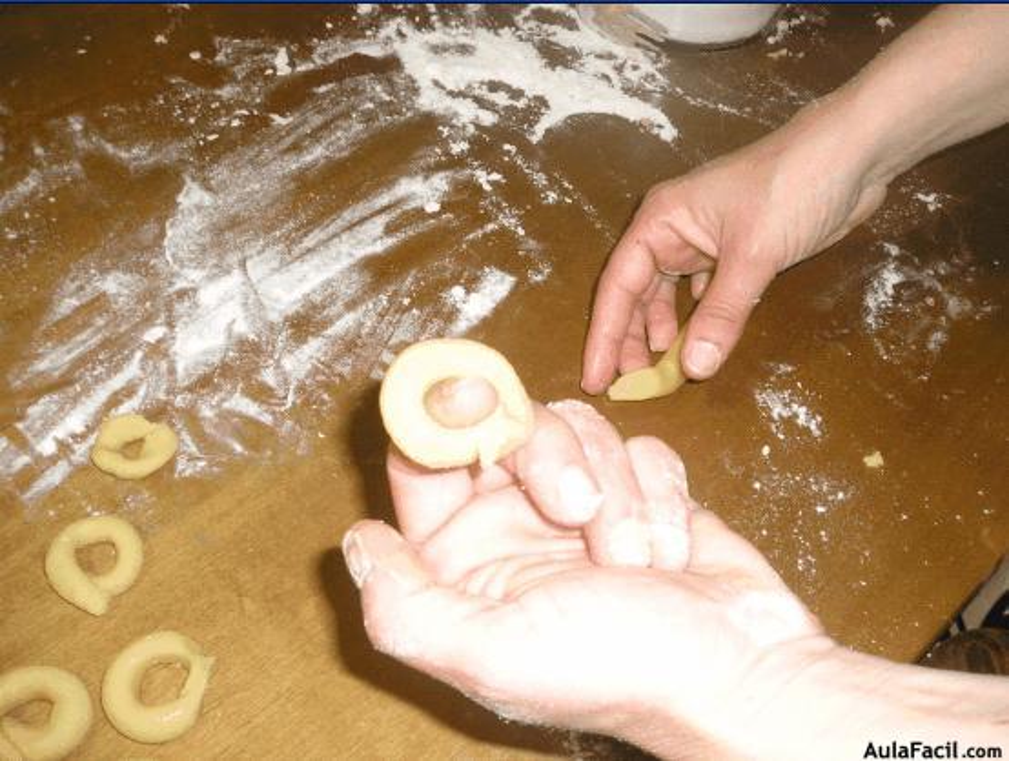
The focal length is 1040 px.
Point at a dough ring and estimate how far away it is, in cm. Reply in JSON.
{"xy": [445, 437], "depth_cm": 26.8}
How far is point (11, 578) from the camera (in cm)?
36.3
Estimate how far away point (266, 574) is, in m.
0.376
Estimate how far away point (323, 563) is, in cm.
38.2
